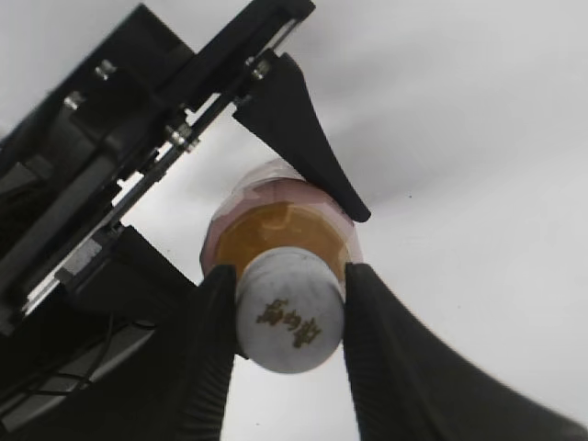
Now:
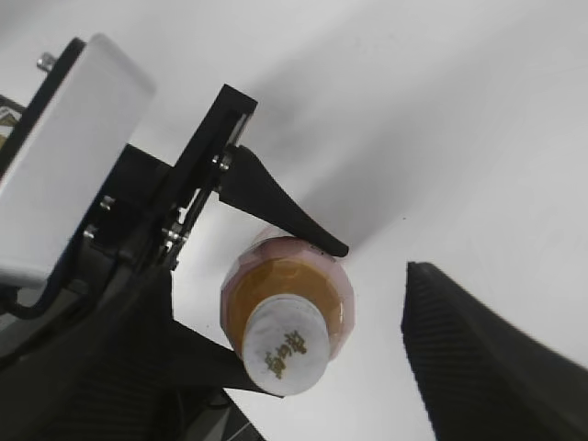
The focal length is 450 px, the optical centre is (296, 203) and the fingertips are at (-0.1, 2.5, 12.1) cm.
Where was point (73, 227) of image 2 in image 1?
[56, 79]
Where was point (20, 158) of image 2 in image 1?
out of view
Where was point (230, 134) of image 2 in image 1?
[271, 38]
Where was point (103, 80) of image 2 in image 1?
out of view
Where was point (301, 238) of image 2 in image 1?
[321, 188]
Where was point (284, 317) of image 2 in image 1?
[299, 277]
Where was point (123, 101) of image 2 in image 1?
out of view
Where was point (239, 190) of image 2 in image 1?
[267, 110]
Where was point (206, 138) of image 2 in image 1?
[242, 32]
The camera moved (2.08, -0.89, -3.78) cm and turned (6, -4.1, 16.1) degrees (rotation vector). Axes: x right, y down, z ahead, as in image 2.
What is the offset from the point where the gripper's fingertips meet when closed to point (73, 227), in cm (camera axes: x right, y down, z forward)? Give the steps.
Same point in image 1: (56, 79)
Lens distortion: small
With the camera's turn undone = (56, 79) rotated by (-6, 4.1, -16.1) degrees = (82, 194)
Disparity in y = 194 - 227 = -33 px
Pixels from centre = 194 - 203 = -9 px
Depth = (focal length · move down - pixels from centre · move ahead) / disparity = (450 · (-0.89) - (-9) · (-3.78)) / (-33) = (-400.5 - 34.02) / (-33) = -434.52 / (-33) = 13.2 cm
Right of the camera = (x - centre x) · depth / focal length = (73 - 296) · 13.2 / 450 = -6.5 cm
Down from the camera = (y - centre y) · depth / focal length = (227 - 203) · 13.2 / 450 = 0.7 cm
From the fingertips = (right, down, depth) - fingertips = (-6.5, 0.7, 13.2) - (-0.1, 2.5, 12.1) = (-6.4, -1.8, 1.1) cm
Between the fingers? no
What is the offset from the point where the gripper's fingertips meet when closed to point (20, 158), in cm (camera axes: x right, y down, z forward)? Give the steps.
Same point in image 1: out of view, so can't triangulate
Depth by eye ≈ 11.6 cm
Right of the camera = (x - centre x) · depth / focal length = (20 - 296) · 11.6 / 450 = -7.1 cm
Down from the camera = (y - centre y) · depth / focal length = (158 - 203) · 11.6 / 450 = -1.2 cm
From the fingertips = (right, down, depth) - fingertips = (-7.1, -1.2, 11.6) - (-0.1, 2.5, 12.1) = (-7.0, -3.7, -0.5) cm
Between the fingers? no
